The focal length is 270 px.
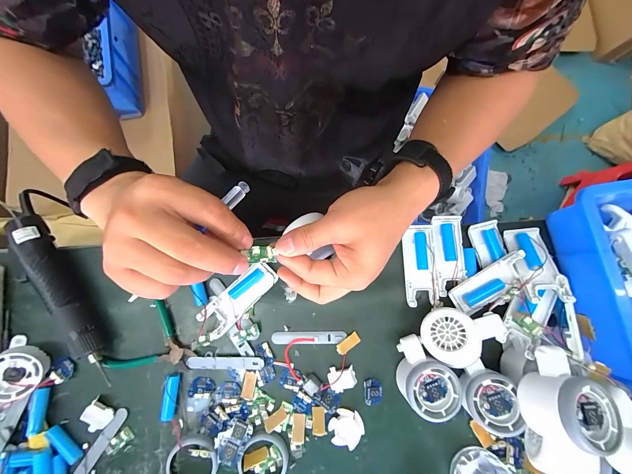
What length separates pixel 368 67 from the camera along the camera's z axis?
0.25 metres

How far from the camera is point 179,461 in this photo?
32.0 centimetres

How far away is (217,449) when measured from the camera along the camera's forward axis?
12.36 inches

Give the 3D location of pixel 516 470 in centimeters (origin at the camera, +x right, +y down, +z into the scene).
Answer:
(23.4, 27.3, 31.5)

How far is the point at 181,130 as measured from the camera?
30.21 inches

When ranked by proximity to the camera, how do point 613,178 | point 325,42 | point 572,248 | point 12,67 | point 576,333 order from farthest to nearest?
point 613,178
point 572,248
point 576,333
point 12,67
point 325,42

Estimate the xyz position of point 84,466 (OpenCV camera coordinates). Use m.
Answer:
(-0.271, 0.269, 0.315)

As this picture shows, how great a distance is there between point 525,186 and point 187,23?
1.37 metres

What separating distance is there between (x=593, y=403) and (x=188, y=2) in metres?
0.48

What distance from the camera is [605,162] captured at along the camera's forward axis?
1067mm

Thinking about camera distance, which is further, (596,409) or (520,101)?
(520,101)

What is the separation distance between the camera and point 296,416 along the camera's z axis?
1.079 ft

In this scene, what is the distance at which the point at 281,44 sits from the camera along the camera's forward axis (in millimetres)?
213

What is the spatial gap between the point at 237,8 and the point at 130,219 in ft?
0.55

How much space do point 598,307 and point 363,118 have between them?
35.0 cm

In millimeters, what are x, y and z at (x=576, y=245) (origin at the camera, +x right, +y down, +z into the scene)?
(310, 10, 321)

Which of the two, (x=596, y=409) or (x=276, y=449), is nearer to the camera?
(x=596, y=409)

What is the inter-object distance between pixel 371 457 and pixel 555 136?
4.790 feet

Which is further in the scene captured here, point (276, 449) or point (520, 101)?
point (276, 449)

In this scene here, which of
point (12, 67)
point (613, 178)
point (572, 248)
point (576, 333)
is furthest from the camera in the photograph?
point (613, 178)

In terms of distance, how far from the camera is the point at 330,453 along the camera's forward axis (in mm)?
324

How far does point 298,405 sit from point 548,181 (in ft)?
4.54

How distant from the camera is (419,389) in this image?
0.966ft
